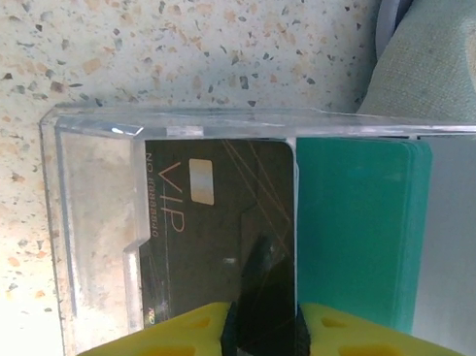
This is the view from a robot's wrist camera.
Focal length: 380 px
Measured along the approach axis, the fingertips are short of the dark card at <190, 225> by 0.7 cm.
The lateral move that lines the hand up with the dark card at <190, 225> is 1.7 cm to the left.
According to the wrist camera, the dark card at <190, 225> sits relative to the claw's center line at 2.3 cm up.
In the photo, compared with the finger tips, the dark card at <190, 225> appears higher.
